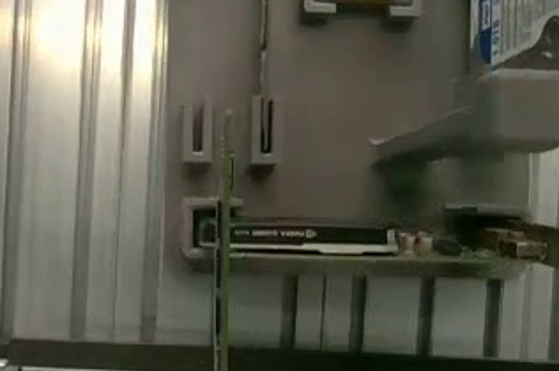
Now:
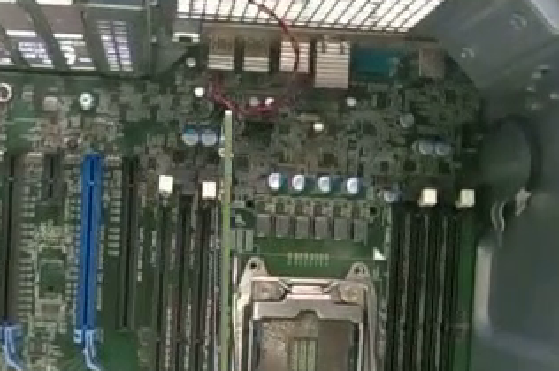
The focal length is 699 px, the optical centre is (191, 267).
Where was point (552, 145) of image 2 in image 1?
out of view
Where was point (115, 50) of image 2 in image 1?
out of view
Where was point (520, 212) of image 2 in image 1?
out of view
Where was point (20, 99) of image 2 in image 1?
out of view
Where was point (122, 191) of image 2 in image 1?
out of view
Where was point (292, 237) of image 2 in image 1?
out of view
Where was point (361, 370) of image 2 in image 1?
out of view
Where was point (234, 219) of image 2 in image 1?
out of view
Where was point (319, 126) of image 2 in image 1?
out of view
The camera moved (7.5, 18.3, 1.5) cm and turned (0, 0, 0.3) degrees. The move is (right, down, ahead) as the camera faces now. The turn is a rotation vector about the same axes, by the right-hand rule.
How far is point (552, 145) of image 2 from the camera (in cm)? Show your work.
Match in image 1: out of view, so can't triangulate
Depth ≈ 30.6 cm
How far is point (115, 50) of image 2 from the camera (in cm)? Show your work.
Match in image 1: out of view, so can't triangulate
Depth ≈ 31.5 cm
